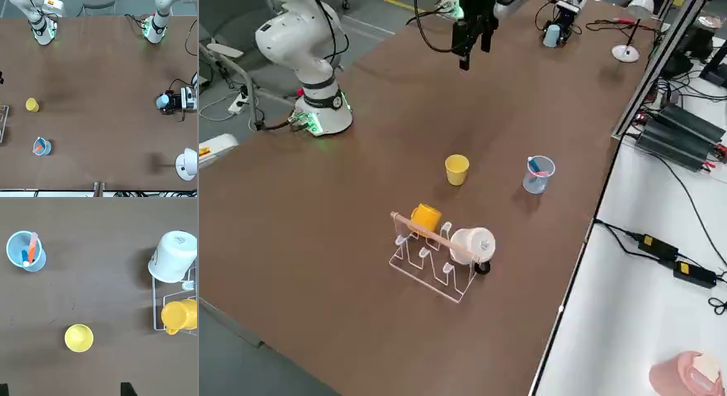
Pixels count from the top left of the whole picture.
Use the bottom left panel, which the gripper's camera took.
Give me the range from the camera to the yellow IKEA cup at x=78, y=338. Tell me briefly.

About 22.2 inches from the camera.

Say whether the arm needs to shift left or right to align with the yellow IKEA cup at x=78, y=338. Tell me briefly.

Confirmed: right.

